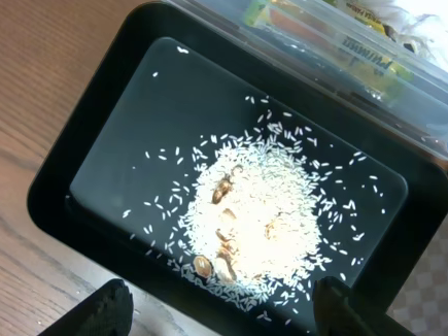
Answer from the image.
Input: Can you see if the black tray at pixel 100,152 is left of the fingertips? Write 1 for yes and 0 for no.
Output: 1
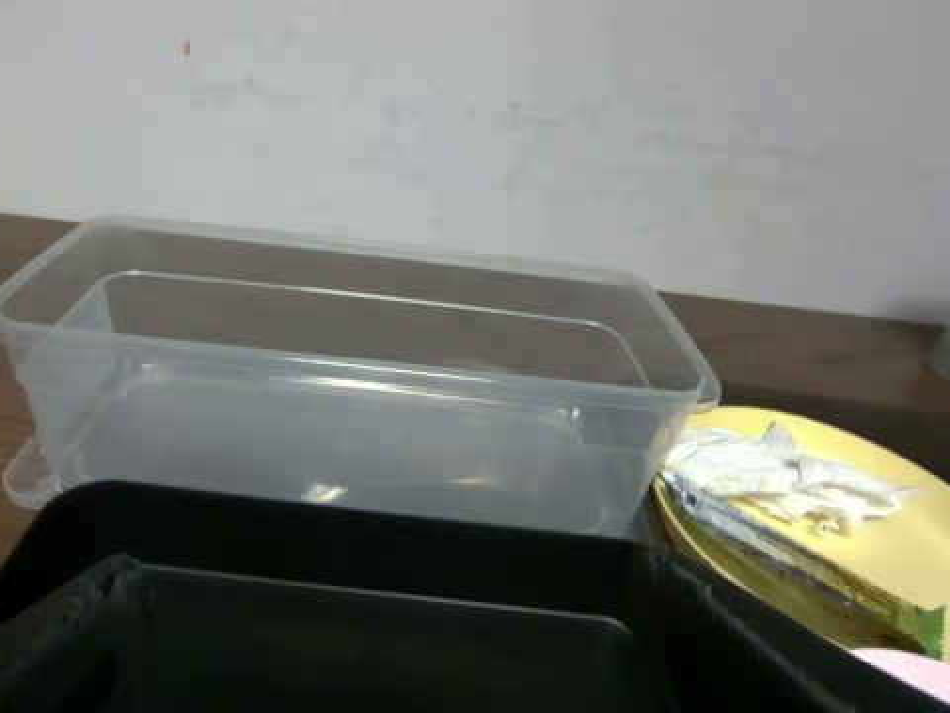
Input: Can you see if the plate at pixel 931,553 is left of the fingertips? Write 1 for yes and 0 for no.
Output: 0
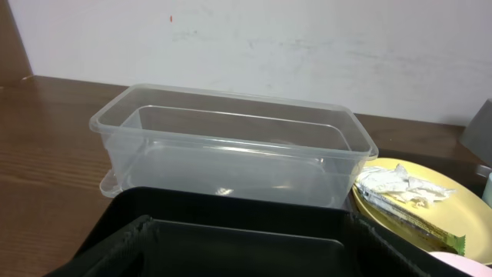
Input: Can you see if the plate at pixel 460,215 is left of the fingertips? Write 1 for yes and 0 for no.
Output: 0
